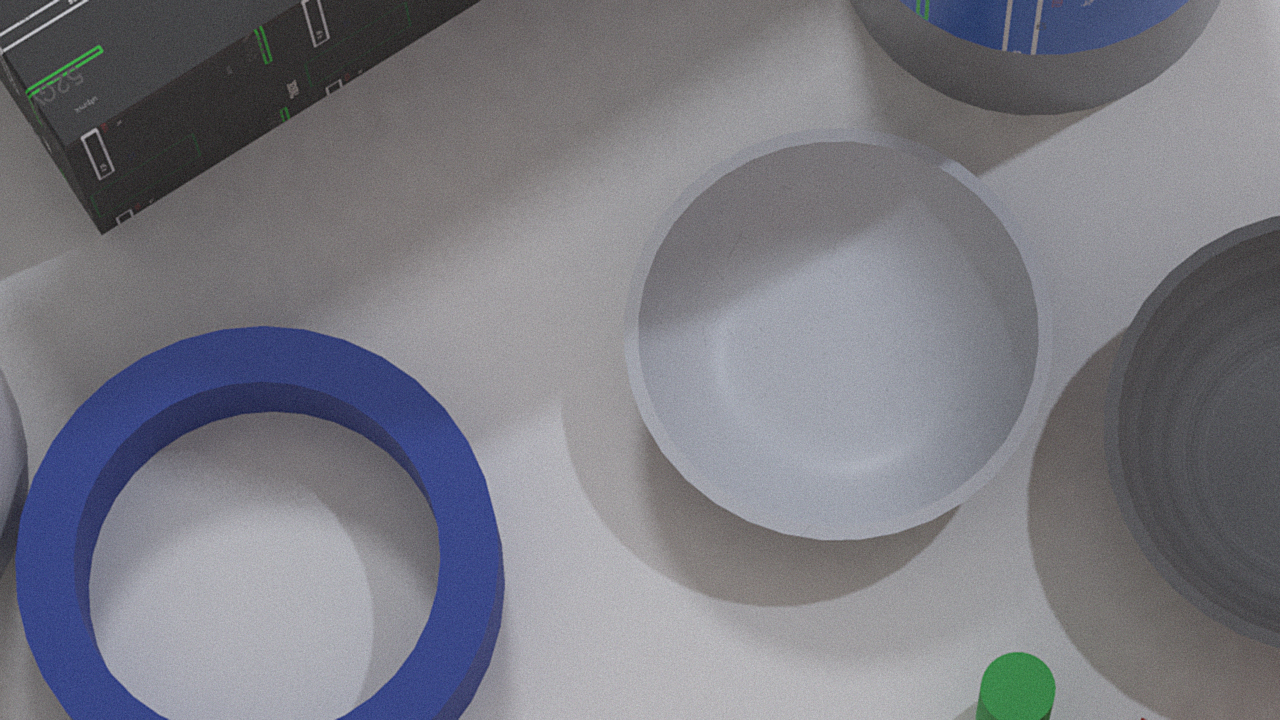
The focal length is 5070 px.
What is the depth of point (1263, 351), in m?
1.074
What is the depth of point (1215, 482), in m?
1.067
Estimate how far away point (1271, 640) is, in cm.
103.3
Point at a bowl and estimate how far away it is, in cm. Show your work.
Location: (838, 334)
Edges: (624, 334), (1052, 334)
Size in the image = 1052 − 624 = 428 px
Actual size ≈ 8.9 cm
Distance from the camera = focal length × actual size ÷ size in the image = 5070 × 8.9 ÷ 428 = 105.4 cm
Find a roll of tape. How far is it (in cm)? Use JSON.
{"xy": [228, 389], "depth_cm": 106.2}
